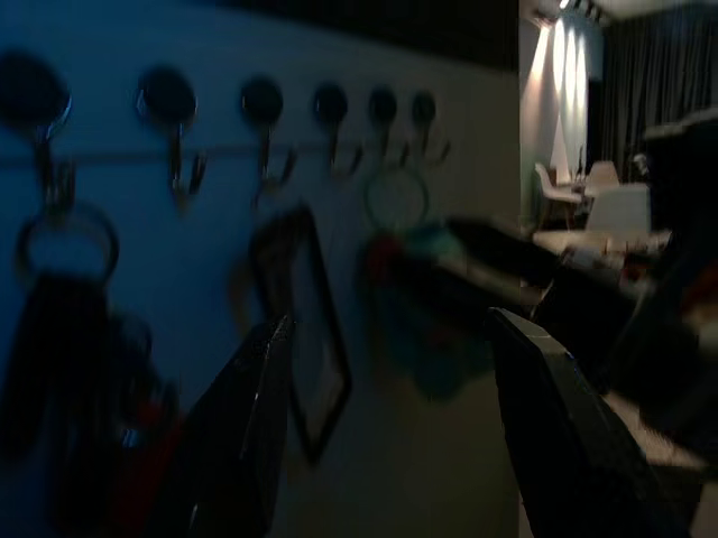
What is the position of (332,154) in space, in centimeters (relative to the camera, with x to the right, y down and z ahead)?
(-1.2, -6.0, 23.1)

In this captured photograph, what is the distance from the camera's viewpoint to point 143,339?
0.157 meters

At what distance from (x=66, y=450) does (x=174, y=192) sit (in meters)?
0.091

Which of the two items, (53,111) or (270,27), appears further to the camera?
(270,27)

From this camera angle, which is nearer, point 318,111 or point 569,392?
point 569,392

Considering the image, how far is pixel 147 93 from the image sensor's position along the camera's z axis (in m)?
0.152

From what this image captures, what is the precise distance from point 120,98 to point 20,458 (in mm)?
115

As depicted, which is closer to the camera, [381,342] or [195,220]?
[195,220]

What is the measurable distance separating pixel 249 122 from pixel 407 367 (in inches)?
5.84

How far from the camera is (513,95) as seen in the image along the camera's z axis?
0.402 m

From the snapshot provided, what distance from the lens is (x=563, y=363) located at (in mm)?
81

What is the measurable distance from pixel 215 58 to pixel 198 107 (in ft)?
0.073

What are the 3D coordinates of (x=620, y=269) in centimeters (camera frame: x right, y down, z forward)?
(12.2, -0.1, 20.6)

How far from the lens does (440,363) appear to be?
0.247 m

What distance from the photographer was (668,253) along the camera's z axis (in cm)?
18.4

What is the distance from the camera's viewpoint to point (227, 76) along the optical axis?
0.178 meters

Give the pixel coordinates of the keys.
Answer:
(67, 370)

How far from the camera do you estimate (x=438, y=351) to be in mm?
245
